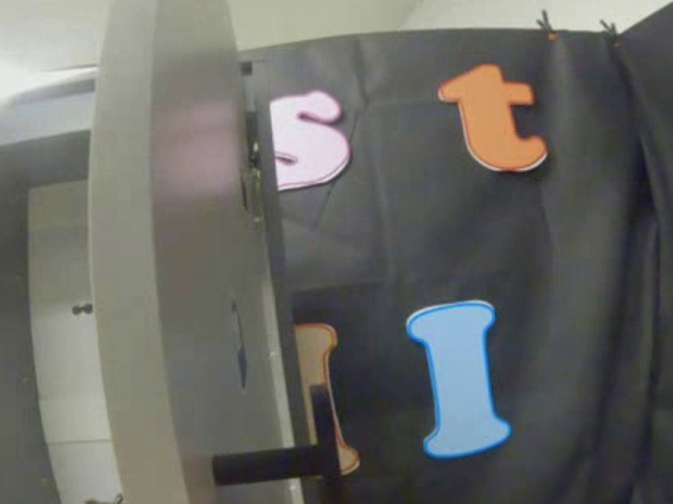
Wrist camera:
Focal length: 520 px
Query: Check whether the distance from the camera to the spot at <583, 299> is below 2m.
A. Yes
B. No
Result: A
Query: Say the depth of the spot at <369, 177>.
A. 1.013m
B. 2.044m
Result: A
Query: Tell me how far it is between the spot at <369, 177> and the spot at <529, 471>.
A. 0.719m
B. 1.262m
Result: A
Query: Can you measure the spot at <371, 194> to the spot at <511, 348>?
A. 0.172m
B. 0.426m
C. 0.271m
D. 0.670m
Result: B
Query: how far away is the spot at <583, 299> from the spot at <470, 234>
A. 0.118m
B. 0.554m
C. 0.055m
D. 0.256m
Result: D
Query: Need depth of the spot at <511, 348> from the camera.
A. 2.320m
B. 1.450m
C. 0.907m
D. 0.567m
Result: C
Query: Estimate the camera's range to the spot at <529, 471>.
A. 0.517m
B. 0.190m
C. 0.851m
D. 0.314m
Result: C
Query: Say whether the spot at <592, 445> is located less than 0.4m from the camera that shot this.
A. Yes
B. No
Result: B
